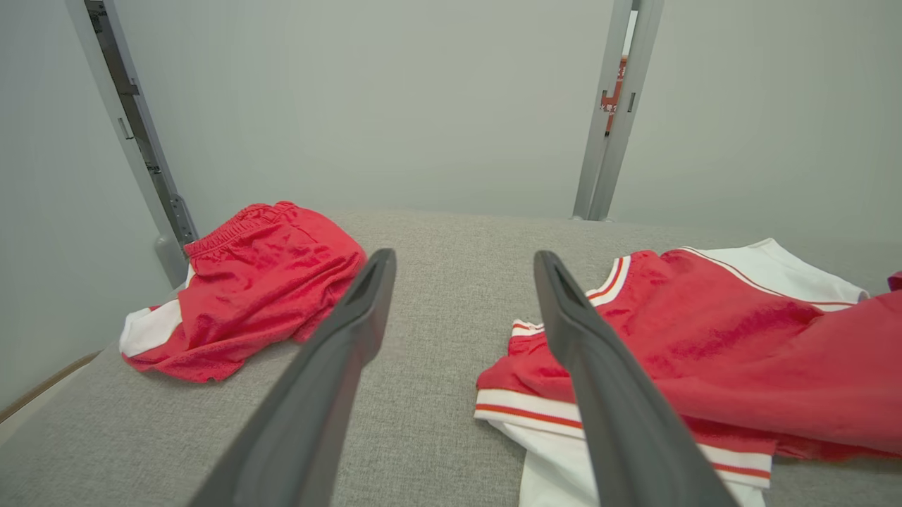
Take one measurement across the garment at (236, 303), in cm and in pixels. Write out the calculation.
True size ~ 19.2 cm
Edges: (177, 376), (313, 211)
Apparent size = sqrt((313 - 177)**2 + (376 - 211)**2) = 214 px
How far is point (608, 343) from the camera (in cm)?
7.2
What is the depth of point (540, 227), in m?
0.427
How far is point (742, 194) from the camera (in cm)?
68.3
